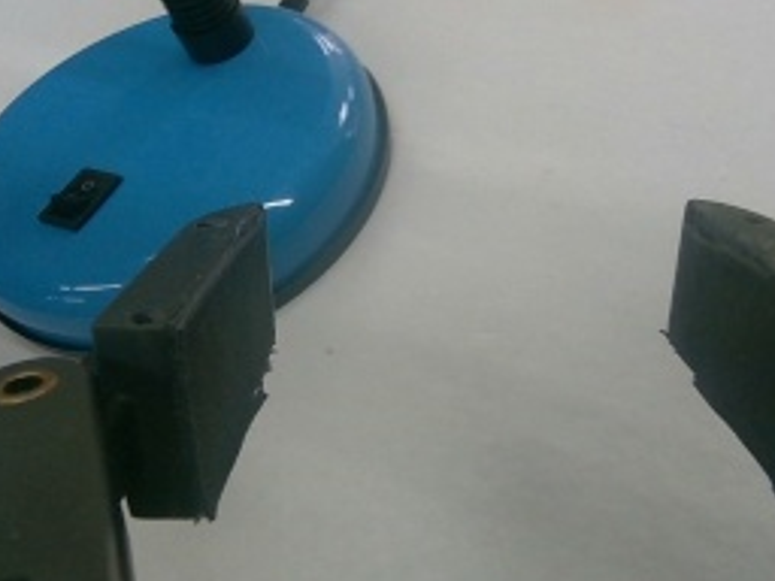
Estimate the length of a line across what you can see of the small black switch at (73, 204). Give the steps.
Actual span ≈ 2.0 cm
Endpoints: (54, 224), (106, 173)
Span in pixels = √((106 − 54)² + (224 − 173)²) = 73 px
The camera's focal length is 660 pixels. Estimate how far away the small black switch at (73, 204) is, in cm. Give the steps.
Distance = focal length × actual span ÷ span in pixels = 660 × 2.0 ÷ 73 = 18.1 cm
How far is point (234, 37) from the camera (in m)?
0.22
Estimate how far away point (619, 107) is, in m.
0.21
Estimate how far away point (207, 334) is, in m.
0.08
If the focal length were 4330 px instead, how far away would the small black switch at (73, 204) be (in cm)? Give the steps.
Distance = focal length × actual span ÷ span in pixels = 4330 × 2.0 ÷ 73 = 118.6 cm
